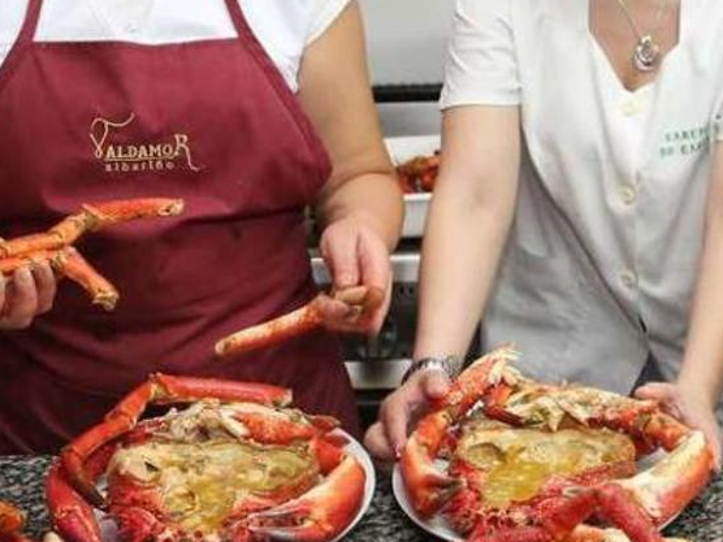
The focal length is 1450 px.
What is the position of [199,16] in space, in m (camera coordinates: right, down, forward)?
(-0.23, -0.37, 2.12)

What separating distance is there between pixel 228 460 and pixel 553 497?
1.28 ft

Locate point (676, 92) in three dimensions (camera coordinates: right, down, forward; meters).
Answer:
(0.49, -0.28, 2.21)

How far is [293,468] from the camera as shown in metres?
1.68

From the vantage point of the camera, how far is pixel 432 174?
324 cm

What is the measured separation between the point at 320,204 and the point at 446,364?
0.40 m

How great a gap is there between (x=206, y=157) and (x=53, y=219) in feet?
0.76

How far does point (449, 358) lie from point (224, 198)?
0.40 metres

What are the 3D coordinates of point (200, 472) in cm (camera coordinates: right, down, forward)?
(-18, 23, 167)

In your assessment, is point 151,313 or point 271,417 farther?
point 151,313

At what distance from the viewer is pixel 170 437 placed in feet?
5.66

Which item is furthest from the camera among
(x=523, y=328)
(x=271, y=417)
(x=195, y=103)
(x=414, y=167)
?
(x=414, y=167)

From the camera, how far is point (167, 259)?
83.3 inches

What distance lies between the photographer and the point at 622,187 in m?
2.28

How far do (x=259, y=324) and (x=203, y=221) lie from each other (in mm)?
171

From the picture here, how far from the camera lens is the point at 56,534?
1558mm

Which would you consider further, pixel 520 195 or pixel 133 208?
pixel 520 195

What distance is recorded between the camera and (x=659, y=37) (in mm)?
2231

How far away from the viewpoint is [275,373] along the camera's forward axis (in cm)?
219

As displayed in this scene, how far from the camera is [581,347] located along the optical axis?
7.98 feet

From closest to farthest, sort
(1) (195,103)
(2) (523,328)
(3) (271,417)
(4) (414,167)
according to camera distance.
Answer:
(3) (271,417) → (1) (195,103) → (2) (523,328) → (4) (414,167)

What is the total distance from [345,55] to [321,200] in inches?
9.1

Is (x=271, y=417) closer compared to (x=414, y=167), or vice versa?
(x=271, y=417)
